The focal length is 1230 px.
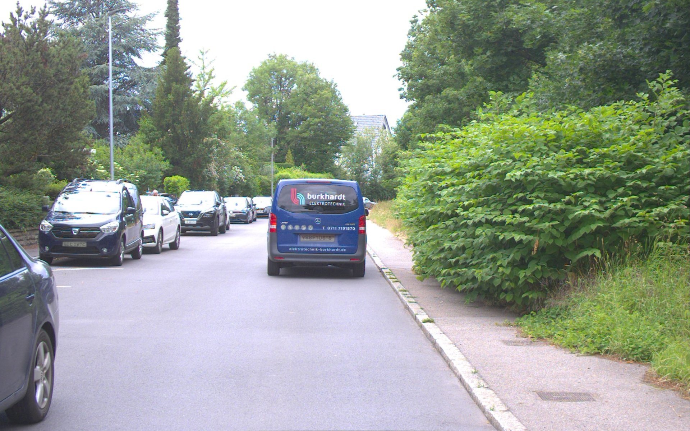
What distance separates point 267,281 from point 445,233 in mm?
5335

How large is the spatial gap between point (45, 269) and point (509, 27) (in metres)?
20.1

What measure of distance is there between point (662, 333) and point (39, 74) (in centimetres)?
2131

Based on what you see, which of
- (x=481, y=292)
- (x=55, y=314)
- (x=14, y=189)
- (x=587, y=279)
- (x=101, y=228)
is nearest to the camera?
(x=55, y=314)

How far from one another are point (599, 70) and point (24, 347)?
47.3 ft

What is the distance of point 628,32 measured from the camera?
19832 millimetres

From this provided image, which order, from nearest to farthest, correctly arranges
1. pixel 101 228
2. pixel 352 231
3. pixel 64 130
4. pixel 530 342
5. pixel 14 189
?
1. pixel 530 342
2. pixel 352 231
3. pixel 101 228
4. pixel 14 189
5. pixel 64 130

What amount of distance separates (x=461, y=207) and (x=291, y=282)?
6.83 m

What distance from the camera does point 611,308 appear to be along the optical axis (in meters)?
12.2

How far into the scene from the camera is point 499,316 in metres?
15.4

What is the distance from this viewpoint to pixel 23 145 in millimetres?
35600

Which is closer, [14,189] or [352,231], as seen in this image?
[352,231]

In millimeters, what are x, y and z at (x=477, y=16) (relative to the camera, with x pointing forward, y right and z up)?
(27593, 3007, 4331)

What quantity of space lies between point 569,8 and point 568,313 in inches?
470

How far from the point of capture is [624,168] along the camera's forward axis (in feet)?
45.5

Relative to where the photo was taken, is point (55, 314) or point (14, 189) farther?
point (14, 189)

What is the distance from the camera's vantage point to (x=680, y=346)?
434 inches

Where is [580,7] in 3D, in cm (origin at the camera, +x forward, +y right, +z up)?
(2339, 452, 384)

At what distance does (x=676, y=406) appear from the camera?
28.7 ft

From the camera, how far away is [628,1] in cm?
1902

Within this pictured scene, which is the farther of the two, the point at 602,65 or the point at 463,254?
the point at 602,65

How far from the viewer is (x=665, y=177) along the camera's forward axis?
14239 mm

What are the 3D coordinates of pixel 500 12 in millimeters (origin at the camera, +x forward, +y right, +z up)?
(28073, 3603, 4508)
